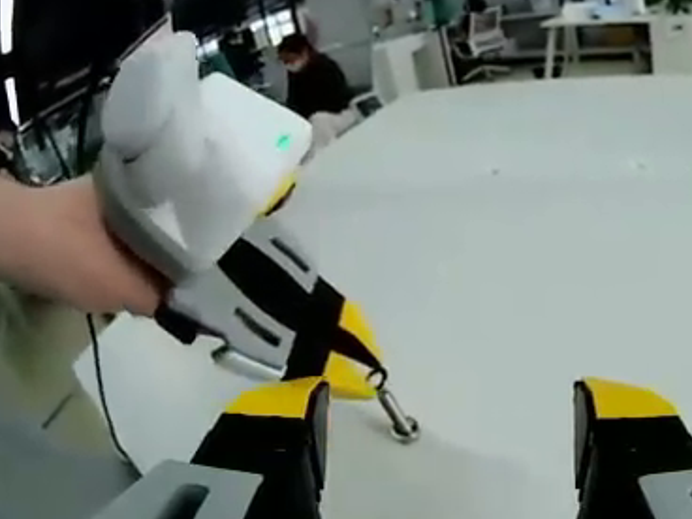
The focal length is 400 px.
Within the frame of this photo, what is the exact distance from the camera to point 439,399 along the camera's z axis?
29.3 cm

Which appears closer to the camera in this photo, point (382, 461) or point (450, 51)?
point (382, 461)

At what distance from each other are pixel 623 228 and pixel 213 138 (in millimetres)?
414

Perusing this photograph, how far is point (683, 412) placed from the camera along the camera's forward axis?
0.604ft

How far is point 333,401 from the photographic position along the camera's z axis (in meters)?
0.330

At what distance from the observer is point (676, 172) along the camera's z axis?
390 millimetres

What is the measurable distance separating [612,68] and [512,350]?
417.9 centimetres

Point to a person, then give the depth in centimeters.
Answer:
[298,70], 226.9 centimeters

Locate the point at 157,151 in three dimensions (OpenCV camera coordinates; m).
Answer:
(-0.060, -0.030, 0.110)

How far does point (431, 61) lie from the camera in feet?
11.703

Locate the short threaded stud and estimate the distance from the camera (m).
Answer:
[403, 420], 0.269 m

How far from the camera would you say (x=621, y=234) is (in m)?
0.351

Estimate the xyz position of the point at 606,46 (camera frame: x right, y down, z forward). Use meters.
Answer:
(2.799, -2.349, 3.243)

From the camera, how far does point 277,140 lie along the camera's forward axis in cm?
14.1

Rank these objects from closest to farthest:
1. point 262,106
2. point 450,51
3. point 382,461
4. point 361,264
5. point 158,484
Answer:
point 158,484, point 262,106, point 382,461, point 361,264, point 450,51

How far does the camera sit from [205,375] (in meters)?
0.416

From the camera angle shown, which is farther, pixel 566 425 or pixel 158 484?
pixel 566 425

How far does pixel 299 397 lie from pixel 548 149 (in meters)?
0.619

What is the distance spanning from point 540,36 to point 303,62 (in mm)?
3289
